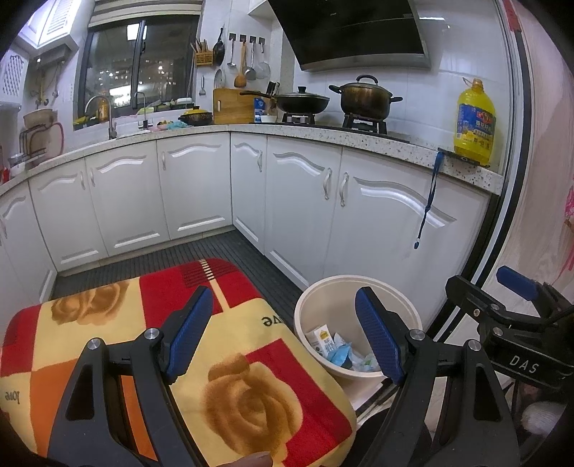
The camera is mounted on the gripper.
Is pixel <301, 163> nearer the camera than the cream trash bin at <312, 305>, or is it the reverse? Looks like the cream trash bin at <312, 305>.
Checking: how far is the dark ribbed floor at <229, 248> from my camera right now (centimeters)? I'd say 138.4 cm.
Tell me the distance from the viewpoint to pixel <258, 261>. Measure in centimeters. I'd estimate 127.1 cm.
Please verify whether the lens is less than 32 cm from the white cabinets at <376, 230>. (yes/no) no
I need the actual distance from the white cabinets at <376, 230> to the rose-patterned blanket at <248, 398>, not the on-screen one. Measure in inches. It's about 21.1 in.
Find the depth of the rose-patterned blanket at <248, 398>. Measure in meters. Estimated at 0.192 m.
